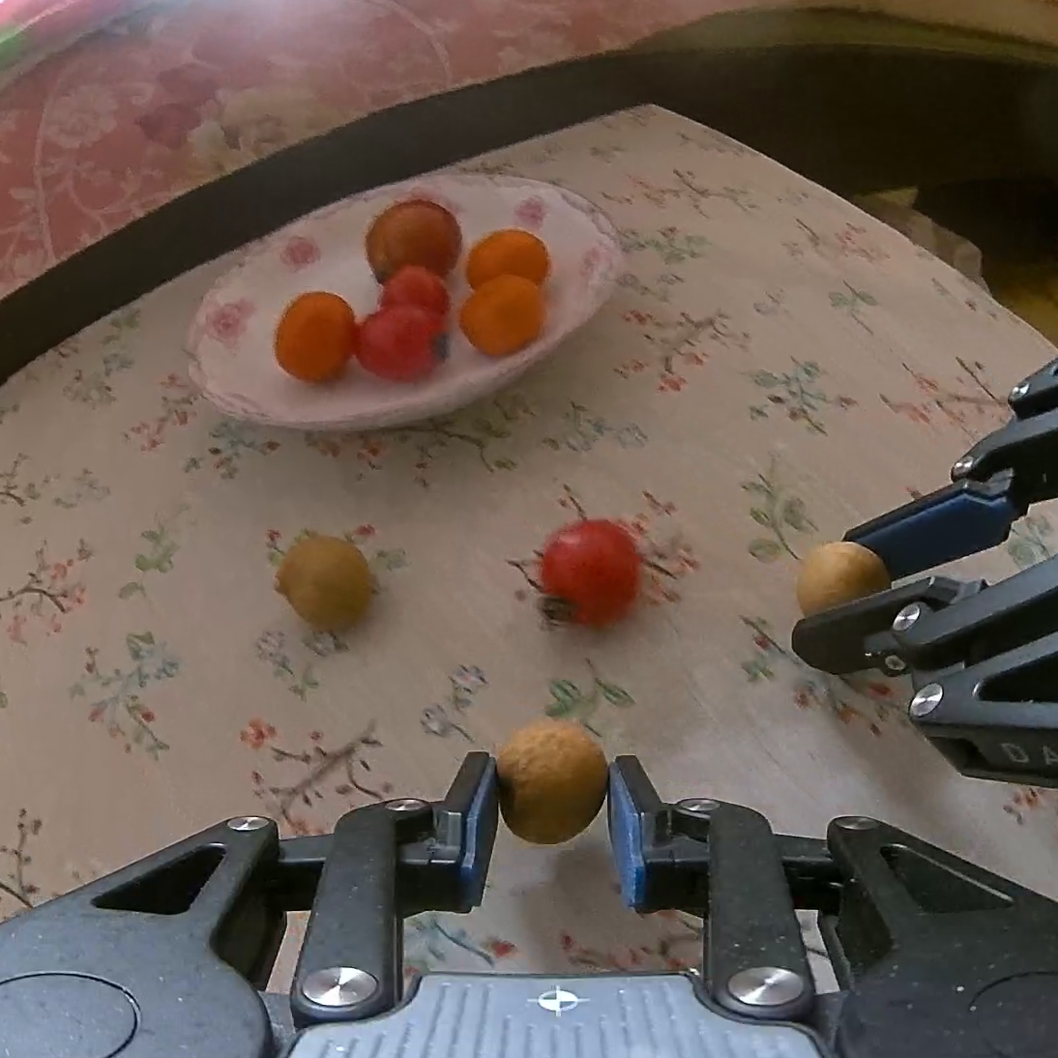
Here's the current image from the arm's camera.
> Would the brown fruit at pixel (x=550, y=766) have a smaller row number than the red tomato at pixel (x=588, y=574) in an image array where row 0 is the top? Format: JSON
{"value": "no"}
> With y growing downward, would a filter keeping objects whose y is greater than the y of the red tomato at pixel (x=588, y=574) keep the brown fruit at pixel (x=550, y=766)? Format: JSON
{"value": "yes"}
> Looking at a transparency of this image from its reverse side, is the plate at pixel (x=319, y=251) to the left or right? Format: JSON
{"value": "right"}
